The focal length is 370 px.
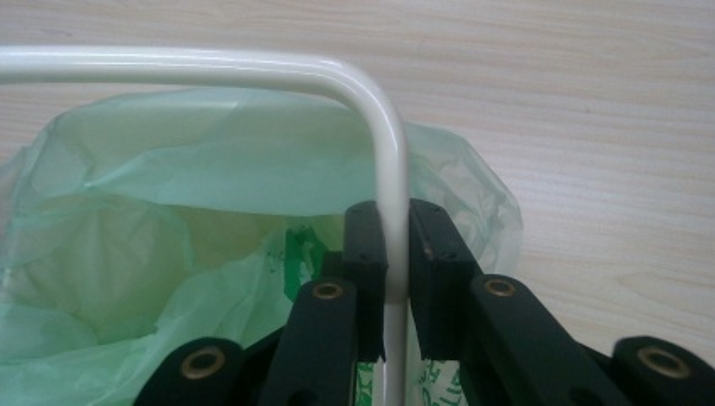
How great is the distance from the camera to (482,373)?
0.07 metres

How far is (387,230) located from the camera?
9.1 cm

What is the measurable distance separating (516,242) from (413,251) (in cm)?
19.5

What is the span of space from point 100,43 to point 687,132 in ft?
1.56

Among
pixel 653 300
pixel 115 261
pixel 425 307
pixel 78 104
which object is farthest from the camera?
pixel 78 104

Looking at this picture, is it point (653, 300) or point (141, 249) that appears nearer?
point (141, 249)

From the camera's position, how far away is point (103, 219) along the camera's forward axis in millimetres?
152

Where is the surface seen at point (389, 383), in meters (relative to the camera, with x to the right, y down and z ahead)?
(0.008, 0.045, 0.092)

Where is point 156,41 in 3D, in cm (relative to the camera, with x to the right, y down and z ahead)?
(-17.6, -14.1, 32.0)

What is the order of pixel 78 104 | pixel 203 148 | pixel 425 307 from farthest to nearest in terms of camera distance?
pixel 78 104
pixel 203 148
pixel 425 307

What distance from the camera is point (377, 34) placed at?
0.965ft

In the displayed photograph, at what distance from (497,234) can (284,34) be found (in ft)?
0.76

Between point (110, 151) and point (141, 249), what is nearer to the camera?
point (110, 151)

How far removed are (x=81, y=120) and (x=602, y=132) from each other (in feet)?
0.99

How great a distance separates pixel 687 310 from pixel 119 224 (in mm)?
334

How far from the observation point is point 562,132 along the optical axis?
26.4cm

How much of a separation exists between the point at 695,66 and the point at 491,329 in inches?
12.47

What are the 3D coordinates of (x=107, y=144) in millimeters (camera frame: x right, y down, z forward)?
(-85, -20, 124)

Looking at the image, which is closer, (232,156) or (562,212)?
(232,156)

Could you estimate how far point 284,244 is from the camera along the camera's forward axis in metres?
0.22

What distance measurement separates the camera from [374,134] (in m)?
0.08

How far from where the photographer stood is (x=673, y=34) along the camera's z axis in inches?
10.42

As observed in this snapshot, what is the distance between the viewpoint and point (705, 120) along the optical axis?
0.25m
